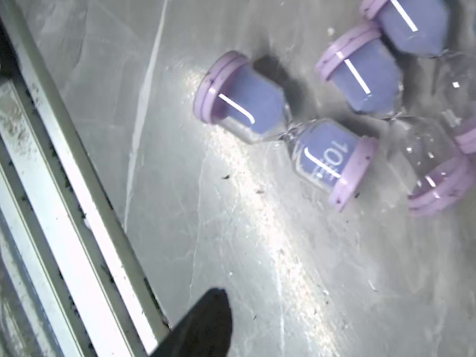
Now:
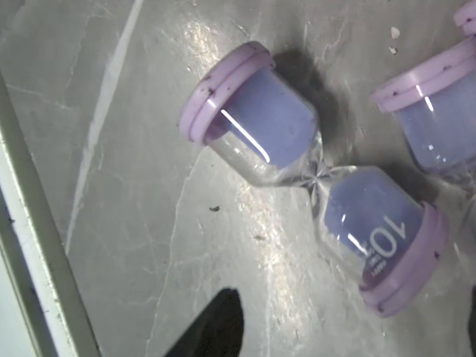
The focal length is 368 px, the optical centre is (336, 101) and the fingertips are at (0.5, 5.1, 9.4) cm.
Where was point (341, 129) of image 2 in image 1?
[305, 104]
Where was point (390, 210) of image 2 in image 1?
[336, 137]
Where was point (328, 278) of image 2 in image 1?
[312, 211]
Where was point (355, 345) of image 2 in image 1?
[339, 258]
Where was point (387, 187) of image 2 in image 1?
[335, 127]
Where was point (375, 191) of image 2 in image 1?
[326, 130]
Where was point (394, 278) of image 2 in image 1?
[343, 177]
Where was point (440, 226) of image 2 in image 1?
[370, 141]
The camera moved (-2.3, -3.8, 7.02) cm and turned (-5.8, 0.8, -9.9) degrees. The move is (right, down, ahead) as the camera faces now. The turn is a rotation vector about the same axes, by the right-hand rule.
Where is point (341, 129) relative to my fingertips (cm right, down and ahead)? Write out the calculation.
Match in image 1: (305, 104)
Lens distortion: small
Without the rotation = (305, 104) rotated by (5.8, -0.8, 9.9) degrees = (303, 61)
Parallax in y = 61 − 129 = -68 px
Pixels from centre = 61 − 101 = -40 px
Depth = (focal length × move down − pixels from centre × move ahead) / parallax = (368 × (-3.8) − (-40) × 7.02) / (-68) = (-1398.4 − (-280.8)) / (-68) = -1117.6 / (-68) = 16.4 cm
Right of the camera = (x − centre x) × depth / focal length = (341 − 336) × 16.4 / 368 = 0.2 cm
Down from the camera = (y − centre y) × depth / focal length = (129 − 101) × 16.4 / 368 = 1.2 cm
Offset = (right, down, depth) − fingertips = (0.2, 1.2, 16.4) − (0.5, 5.1, 9.4) = (-0.3, -3.9, 7.0) cm
Is that point where the fingertips would close? no
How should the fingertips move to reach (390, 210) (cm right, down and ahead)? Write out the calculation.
Match in image 1: (336, 137)
Lens distortion: small
Without the rotation = (336, 137) rotated by (5.8, -0.8, 9.9) degrees = (328, 99)
Parallax in y = 99 − 210 = -111 px
Pixels from centre = 99 − 101 = -2 px
Depth = (focal length × move down − pixels from centre × move ahead) / parallax = (368 × (-3.8) − (-2) × 7.02) / (-111) = (-1398.4 − (-14.04)) / (-111) = -1384.36 / (-111) = 12.5 cm
Right of the camera ≈ 1.8 cm
Down from the camera ≈ 3.4 cm
Offset = (right, down, depth) − fingertips = (1.8, 3.4, 12.5) − (0.5, 5.1, 9.4) = (1.3, -1.7, 3.1) cm
Is that point where the fingertips would close? no
